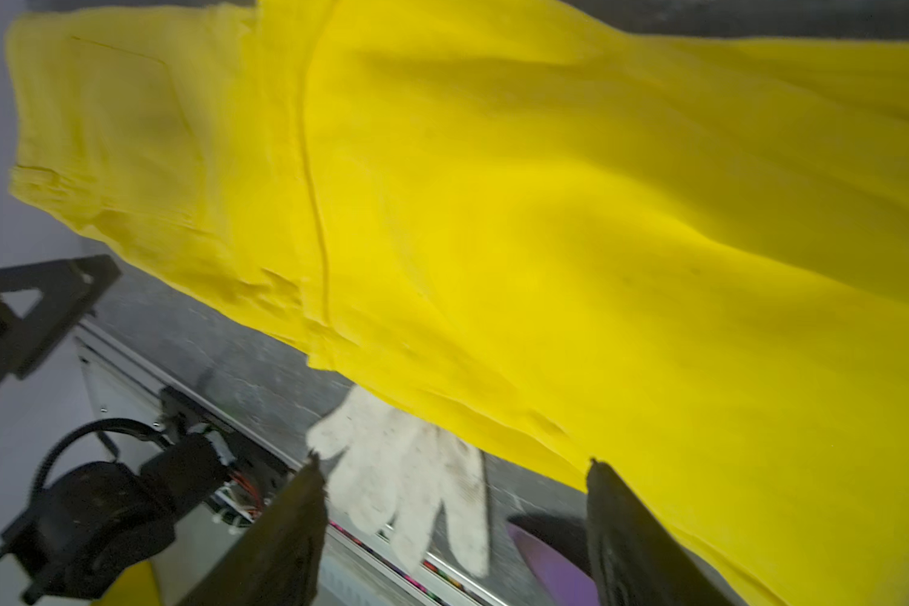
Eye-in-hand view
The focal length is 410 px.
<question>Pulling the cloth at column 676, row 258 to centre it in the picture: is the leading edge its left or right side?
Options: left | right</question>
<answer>left</answer>
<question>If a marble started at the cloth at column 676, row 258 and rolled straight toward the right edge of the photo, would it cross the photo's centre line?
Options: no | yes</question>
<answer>no</answer>
